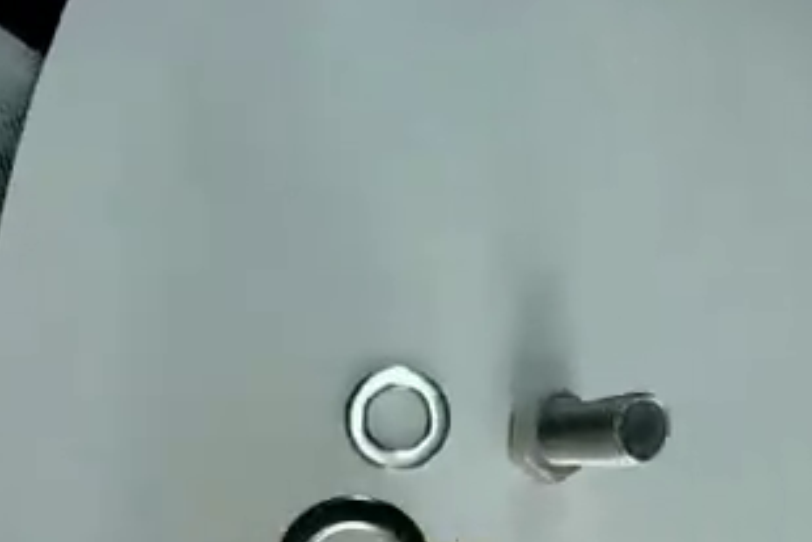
Operator: Would you mind estimating how wide the washer @ (388,378) is?
Robot: 4cm
Operator: Depth estimate for the washer @ (388,378), please.
A: 11cm
B: 4cm
C: 19cm
D: 6cm
Robot: C
